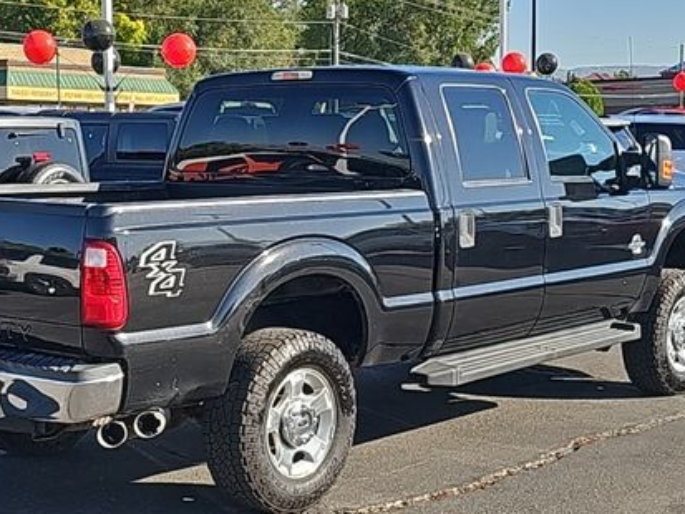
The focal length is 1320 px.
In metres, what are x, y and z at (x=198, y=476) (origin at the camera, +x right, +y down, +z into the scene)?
(-0.71, 1.09, 6.51)

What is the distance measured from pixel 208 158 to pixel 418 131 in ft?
4.57

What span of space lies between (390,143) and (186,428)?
2095mm

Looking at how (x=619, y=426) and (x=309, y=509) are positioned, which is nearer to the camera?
(x=309, y=509)

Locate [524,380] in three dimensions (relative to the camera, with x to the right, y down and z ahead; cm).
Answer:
(124, 84, 908)

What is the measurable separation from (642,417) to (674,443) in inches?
26.5

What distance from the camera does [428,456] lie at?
6985mm

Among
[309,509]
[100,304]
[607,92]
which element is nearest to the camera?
[100,304]

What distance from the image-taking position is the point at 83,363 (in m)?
5.15

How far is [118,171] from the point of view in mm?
14202

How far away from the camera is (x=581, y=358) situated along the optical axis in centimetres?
994

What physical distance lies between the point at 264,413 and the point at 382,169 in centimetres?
162

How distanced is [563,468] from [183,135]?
9.33ft

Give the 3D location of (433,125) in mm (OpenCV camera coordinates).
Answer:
(458, -664, 6700)

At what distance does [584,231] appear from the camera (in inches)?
299

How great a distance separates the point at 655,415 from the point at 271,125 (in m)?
2.95

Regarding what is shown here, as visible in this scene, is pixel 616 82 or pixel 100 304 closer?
pixel 100 304

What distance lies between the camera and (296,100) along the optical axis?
7.06 metres

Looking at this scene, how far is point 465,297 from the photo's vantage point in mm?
6720

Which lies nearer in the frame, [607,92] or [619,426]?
[619,426]

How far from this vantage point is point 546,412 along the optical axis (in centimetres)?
811

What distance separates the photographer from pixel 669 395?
8.59 m

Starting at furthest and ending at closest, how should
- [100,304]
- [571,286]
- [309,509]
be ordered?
[571,286] > [309,509] > [100,304]
